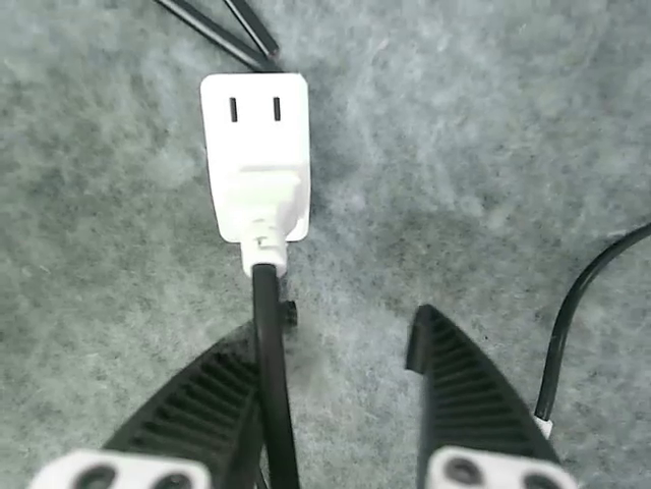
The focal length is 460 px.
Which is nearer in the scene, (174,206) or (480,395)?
(480,395)

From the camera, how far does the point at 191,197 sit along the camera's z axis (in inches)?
6.05

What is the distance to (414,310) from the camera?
16.6cm

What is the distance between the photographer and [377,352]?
0.555 ft

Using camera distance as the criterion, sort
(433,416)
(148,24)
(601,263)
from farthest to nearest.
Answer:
(601,263), (148,24), (433,416)

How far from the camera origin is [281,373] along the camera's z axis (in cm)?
10.2

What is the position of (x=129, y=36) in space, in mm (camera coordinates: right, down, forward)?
(-64, -64, 142)

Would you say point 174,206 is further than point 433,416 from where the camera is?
Yes

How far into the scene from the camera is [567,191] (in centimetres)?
15.9

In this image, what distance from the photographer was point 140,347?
16.5 centimetres

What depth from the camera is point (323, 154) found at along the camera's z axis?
0.152 metres

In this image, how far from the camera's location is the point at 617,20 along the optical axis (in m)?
0.147

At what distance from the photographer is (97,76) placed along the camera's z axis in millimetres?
144

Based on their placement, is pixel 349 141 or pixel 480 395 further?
pixel 349 141

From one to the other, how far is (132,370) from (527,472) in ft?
0.459

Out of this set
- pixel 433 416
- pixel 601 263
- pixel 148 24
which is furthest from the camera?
pixel 601 263

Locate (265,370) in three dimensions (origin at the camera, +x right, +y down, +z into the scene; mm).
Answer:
(-15, 28, 101)

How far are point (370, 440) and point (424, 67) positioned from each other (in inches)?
5.37

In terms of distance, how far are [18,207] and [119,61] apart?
0.059 m

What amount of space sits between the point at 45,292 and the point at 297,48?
0.391 feet

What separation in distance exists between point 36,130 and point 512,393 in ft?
0.516

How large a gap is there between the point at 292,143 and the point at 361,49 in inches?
1.57

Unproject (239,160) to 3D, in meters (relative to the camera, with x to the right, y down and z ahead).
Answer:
(-0.028, -0.025, 0.135)
